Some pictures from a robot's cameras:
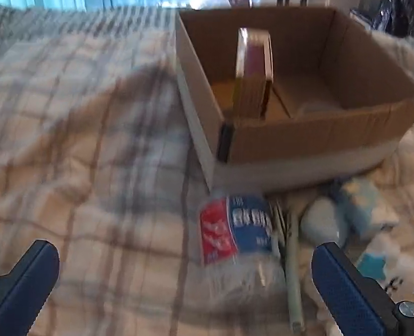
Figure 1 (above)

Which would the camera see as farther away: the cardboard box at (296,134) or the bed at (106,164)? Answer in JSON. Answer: {"answer": "bed"}
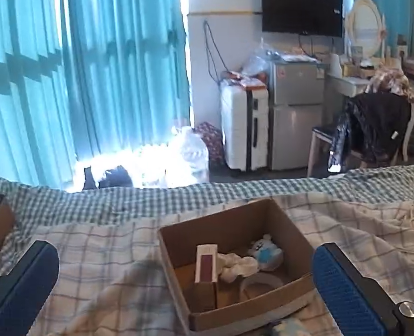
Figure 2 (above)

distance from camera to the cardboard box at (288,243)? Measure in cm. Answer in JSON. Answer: {"answer_cm": 51.4}
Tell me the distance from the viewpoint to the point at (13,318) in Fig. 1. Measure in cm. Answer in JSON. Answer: {"answer_cm": 6.5}
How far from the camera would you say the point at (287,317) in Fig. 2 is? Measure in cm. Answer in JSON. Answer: {"answer_cm": 45.3}
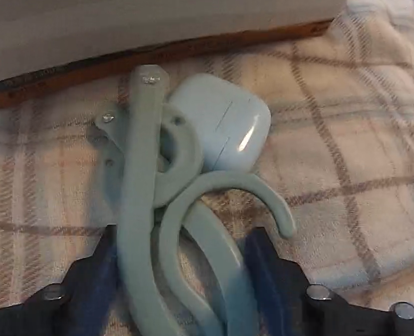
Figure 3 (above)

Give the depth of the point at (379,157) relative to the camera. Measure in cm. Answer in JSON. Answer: {"answer_cm": 13.1}
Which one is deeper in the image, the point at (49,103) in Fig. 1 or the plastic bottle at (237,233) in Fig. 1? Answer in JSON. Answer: {"answer": "point at (49,103) in Fig. 1"}
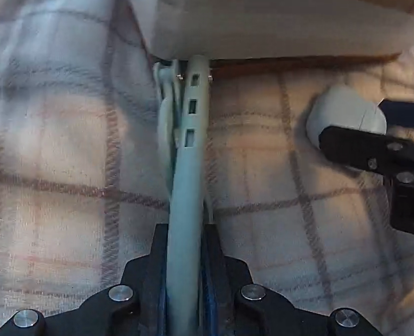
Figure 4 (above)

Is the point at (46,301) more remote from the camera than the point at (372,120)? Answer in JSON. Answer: {"answer": false}
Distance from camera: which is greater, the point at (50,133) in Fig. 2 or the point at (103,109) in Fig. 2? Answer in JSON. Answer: {"answer": "point at (103,109) in Fig. 2"}
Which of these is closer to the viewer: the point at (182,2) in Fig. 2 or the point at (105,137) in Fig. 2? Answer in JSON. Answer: {"answer": "point at (182,2) in Fig. 2"}
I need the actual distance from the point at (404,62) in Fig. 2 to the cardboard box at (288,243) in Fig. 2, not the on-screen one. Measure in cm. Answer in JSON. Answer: {"answer_cm": 264.4}
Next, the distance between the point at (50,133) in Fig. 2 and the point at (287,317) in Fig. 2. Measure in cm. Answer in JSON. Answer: {"answer_cm": 171.0}
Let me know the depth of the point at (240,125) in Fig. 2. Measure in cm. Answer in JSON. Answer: {"answer_cm": 204.9}
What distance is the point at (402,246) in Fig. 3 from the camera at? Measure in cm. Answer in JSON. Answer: {"answer_cm": 10.9}
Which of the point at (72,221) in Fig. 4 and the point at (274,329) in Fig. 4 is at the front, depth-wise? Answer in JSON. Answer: {"answer": "point at (274,329) in Fig. 4"}
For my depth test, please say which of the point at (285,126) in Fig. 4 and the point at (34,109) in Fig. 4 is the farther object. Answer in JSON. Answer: {"answer": "point at (285,126) in Fig. 4"}
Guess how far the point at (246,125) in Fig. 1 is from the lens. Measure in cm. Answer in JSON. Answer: {"answer_cm": 20.0}
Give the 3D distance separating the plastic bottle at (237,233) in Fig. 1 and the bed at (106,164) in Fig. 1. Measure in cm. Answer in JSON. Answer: {"answer_cm": 14.8}
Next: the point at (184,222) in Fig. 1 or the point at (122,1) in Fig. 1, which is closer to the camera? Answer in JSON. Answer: {"answer": "point at (184,222) in Fig. 1"}
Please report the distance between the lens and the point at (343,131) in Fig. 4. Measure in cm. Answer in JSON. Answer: {"answer_cm": 14.0}
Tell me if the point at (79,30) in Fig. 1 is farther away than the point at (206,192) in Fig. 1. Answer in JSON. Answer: {"answer": true}
